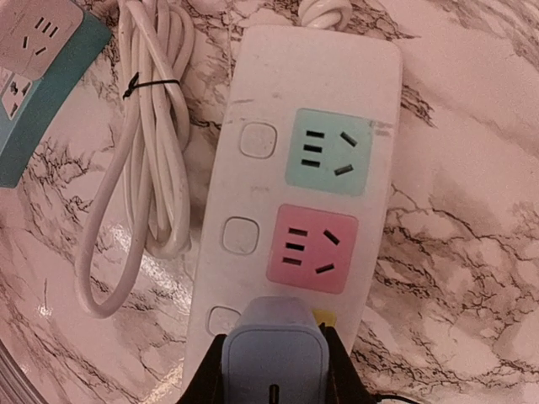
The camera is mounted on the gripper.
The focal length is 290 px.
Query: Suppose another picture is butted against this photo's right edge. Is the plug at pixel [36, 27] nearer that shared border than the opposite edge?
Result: no
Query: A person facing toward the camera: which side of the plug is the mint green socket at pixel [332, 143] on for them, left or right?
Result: left
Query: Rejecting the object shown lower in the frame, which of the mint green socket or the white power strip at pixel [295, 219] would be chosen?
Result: the mint green socket
